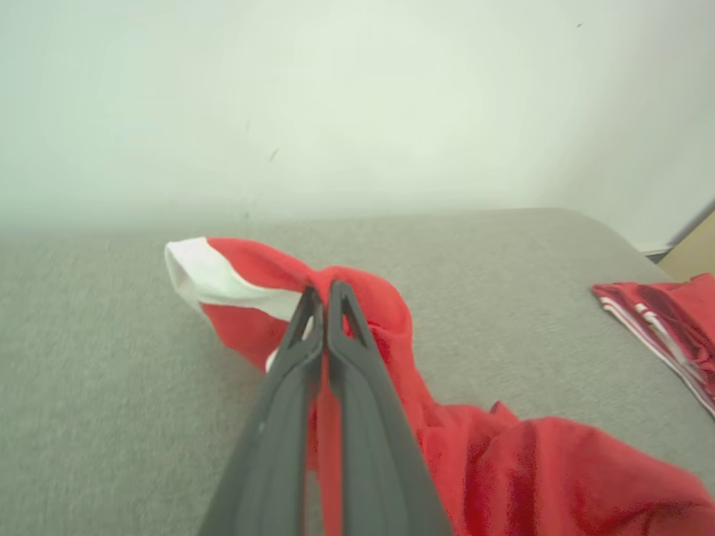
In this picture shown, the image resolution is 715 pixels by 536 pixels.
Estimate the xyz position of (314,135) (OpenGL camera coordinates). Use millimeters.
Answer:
(-54, 165, -453)

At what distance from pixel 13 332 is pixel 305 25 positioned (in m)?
0.372

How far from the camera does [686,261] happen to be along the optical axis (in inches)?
44.54

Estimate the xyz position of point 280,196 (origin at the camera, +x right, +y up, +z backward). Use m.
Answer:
(-0.106, 0.098, -0.488)

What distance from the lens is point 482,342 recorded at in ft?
0.950

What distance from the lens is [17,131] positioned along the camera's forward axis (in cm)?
31.0

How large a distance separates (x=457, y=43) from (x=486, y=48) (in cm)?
4.7

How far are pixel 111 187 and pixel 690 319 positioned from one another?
1.929 ft

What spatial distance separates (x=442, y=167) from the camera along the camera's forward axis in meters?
0.578

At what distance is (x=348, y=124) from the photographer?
0.462 metres

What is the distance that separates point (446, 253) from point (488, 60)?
286 millimetres

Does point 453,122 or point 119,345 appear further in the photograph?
point 453,122

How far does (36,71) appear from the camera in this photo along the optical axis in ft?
0.953

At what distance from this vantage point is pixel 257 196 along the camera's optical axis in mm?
474

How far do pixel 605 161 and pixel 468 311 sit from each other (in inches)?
24.34

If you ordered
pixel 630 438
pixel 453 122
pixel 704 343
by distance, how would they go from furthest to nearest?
pixel 453 122 → pixel 704 343 → pixel 630 438

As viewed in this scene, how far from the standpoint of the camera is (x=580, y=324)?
0.341 meters

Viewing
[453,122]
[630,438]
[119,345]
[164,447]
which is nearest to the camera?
[164,447]

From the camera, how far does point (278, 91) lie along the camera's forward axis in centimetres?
39.9

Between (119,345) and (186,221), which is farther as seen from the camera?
(186,221)

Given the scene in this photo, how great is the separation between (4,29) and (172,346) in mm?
312

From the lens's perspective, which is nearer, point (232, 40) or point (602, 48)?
point (232, 40)

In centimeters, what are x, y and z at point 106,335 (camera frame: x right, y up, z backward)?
(-15.9, -4.3, -20.9)
